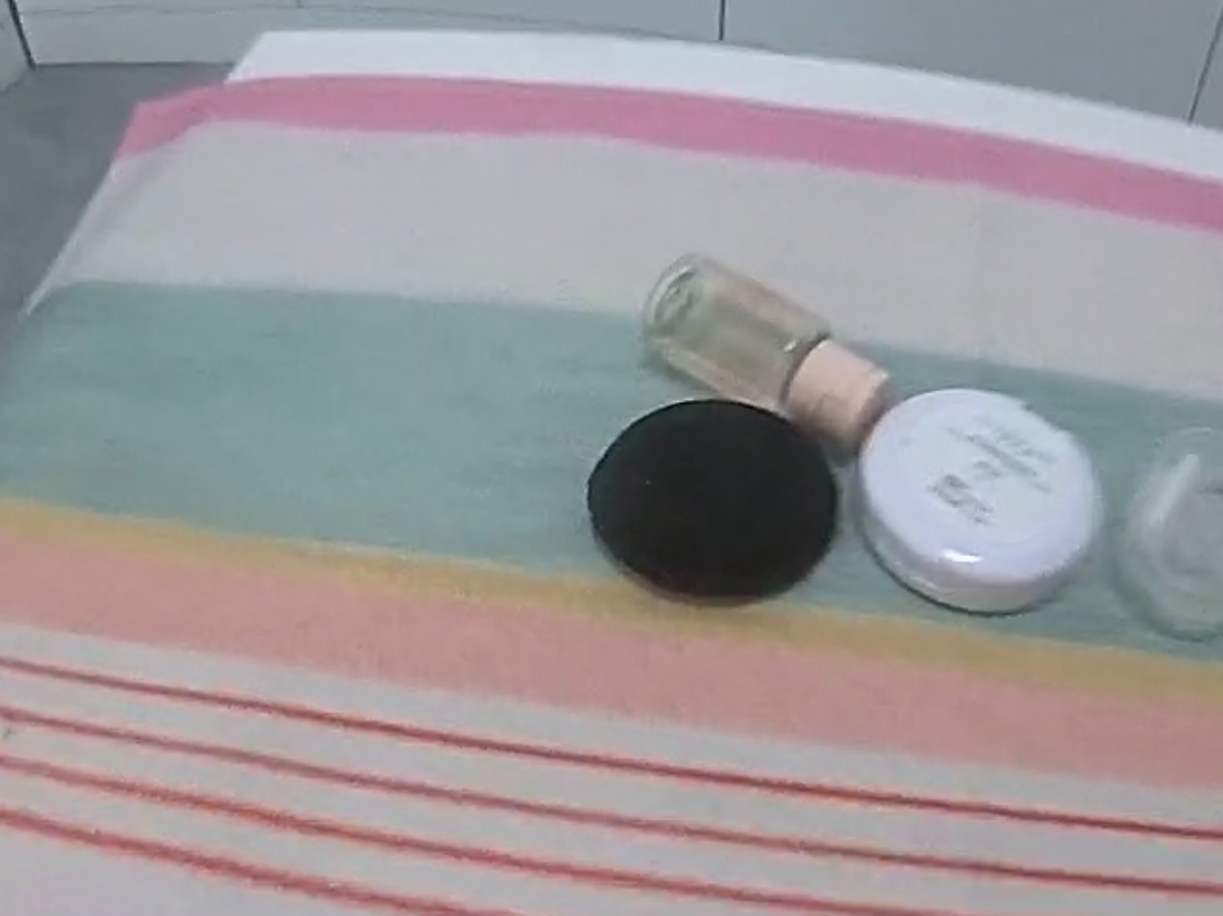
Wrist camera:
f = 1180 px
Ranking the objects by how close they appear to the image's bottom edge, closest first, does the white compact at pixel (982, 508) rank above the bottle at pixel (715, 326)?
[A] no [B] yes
[B] yes

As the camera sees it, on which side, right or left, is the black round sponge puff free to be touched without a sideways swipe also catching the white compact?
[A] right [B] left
[B] left

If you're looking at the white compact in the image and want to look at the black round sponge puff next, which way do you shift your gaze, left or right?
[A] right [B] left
[B] left

